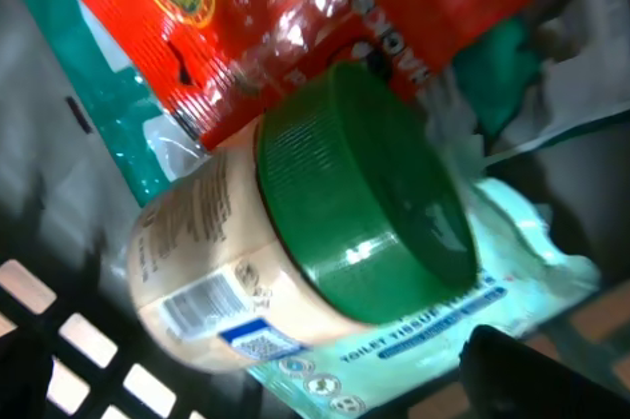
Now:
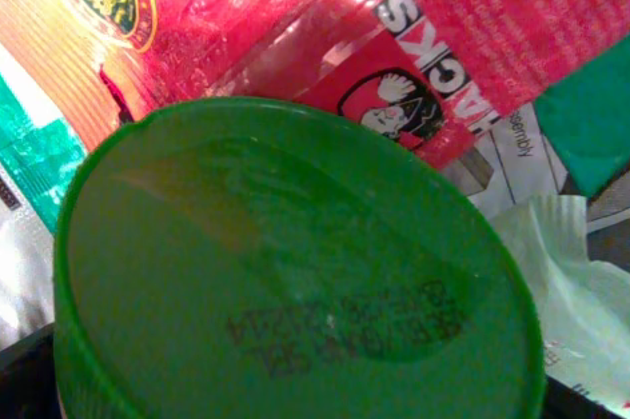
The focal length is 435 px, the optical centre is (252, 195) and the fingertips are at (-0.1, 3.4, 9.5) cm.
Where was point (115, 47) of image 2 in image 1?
[181, 24]
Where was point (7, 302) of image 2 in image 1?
[76, 224]
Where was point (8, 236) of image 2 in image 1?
[81, 173]
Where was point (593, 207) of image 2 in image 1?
[495, 143]
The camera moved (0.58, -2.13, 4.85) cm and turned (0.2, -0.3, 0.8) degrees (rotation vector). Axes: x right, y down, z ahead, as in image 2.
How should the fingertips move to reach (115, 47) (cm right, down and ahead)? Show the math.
Match in image 1: (181, 24)
Lens distortion: small
Without the rotation = (181, 24) rotated by (-0.2, 0.3, -0.8) degrees = (181, 27)
Parallax in x = 181 - 115 = 66 px
Pixels from centre = 181 - 252 = -71 px
Depth = (focal length * move right - pixels from centre * move ahead) / parallax = (435 * 0.58 - (-71) * 4.85) / 66 = (252.3 - (-344.35)) / 66 = 596.65 / 66 = 9.0 cm
Right of the camera = (x - centre x) * depth / focal length = (115 - 252) * 9.0 / 435 = -2.8 cm
Down from the camera = (y - centre y) * depth / focal length = (47 - 195) * 9.0 / 435 = -3.1 cm
From the fingertips = (right, down, depth) - fingertips = (-2.8, -3.1, 9.0) - (-0.1, 3.4, 9.5) = (-2.7, -6.5, -0.5) cm
Would closing now pinch that exact spot? no
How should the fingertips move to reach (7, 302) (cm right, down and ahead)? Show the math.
Match in image 1: (76, 224)
Lens distortion: small
Without the rotation = (76, 224) rotated by (-0.2, 0.3, -0.8) degrees = (79, 228)
Parallax in y = 228 - 302 = -74 px
Pixels from centre = 228 - 195 = 33 px
Depth = (focal length * move down - pixels from centre * move ahead) / parallax = (435 * (-2.13) - 33 * 4.85) / (-74) = (-926.55 - 160.05) / (-74) = -1086.6 / (-74) = 14.7 cm
Right of the camera = (x - centre x) * depth / focal length = (7 - 252) * 14.7 / 435 = -8.3 cm
Down from the camera = (y - centre y) * depth / focal length = (302 - 195) * 14.7 / 435 = 3.6 cm
From the fingertips = (right, down, depth) - fingertips = (-8.3, 3.6, 14.7) - (-0.1, 3.4, 9.5) = (-8.2, 0.2, 5.2) cm
Would closing now pinch that exact spot? no
